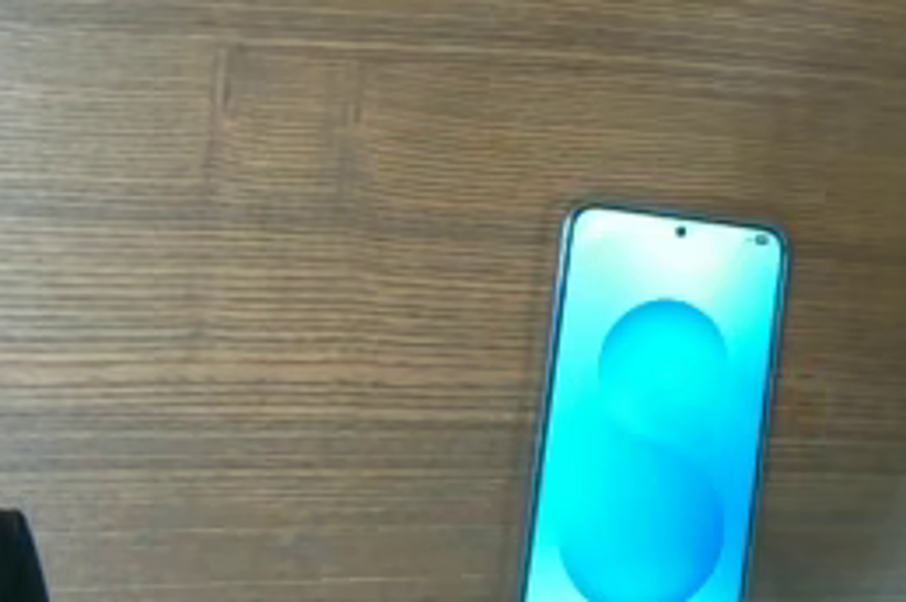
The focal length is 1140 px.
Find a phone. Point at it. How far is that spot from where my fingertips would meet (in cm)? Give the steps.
Where the fingertips would meet: pixel (592, 573), depth ≈ 9.5 cm
Phone: pixel (676, 278), depth ≈ 34.3 cm
Ahead = object depth - fingertip depth = 34.3 - 9.5 = 24.8 cm
Right of the fingertips ≈ 2.3 cm
Down from the fingertips ≈ -0.2 cm
Total distance = √(ahead² + right² + down²) = √(24.8² + 2.3² + (-0.2)²) = 24.9 cm
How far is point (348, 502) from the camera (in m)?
0.324
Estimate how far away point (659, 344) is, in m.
0.340
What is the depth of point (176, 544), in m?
0.311
